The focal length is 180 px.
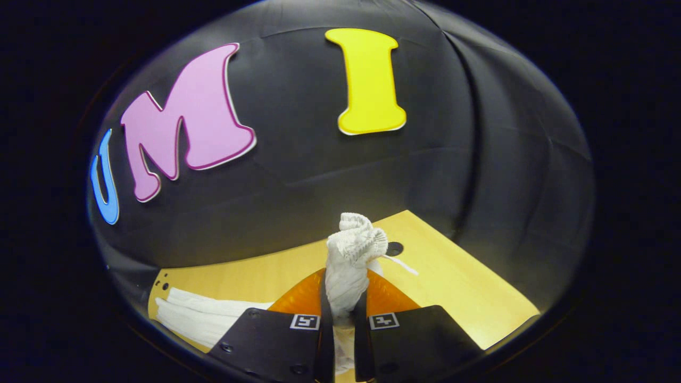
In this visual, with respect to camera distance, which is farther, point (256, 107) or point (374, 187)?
point (374, 187)

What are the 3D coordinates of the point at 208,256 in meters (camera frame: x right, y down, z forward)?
(-0.495, 0.257, 0.448)

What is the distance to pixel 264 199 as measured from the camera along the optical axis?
0.42 meters

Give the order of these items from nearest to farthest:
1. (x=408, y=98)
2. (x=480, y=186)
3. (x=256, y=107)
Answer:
(x=256, y=107) → (x=408, y=98) → (x=480, y=186)

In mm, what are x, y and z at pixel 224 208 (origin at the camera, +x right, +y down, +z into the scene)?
(-322, 39, 389)

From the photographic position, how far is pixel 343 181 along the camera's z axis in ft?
1.54

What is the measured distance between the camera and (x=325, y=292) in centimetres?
8.9

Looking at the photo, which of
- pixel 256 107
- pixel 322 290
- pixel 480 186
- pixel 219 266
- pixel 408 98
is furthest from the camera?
pixel 480 186

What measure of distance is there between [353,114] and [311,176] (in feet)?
0.68

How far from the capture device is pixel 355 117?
37.3 centimetres

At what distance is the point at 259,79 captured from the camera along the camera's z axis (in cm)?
24.5

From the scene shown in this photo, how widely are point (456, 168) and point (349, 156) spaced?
1.699 ft

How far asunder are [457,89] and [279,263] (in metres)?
0.93

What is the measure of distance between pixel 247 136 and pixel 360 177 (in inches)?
12.73

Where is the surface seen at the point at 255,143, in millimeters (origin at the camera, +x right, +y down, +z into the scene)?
(-193, -132, 328)

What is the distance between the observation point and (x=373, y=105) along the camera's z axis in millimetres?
367

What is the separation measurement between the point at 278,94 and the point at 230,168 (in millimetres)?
222

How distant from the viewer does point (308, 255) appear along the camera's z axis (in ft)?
1.67

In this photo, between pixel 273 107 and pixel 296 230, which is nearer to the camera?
pixel 273 107

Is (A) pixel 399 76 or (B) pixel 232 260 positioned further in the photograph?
(B) pixel 232 260

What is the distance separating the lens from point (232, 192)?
0.37 metres

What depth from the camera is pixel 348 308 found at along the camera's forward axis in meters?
0.07

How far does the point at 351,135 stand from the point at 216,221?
0.47 metres
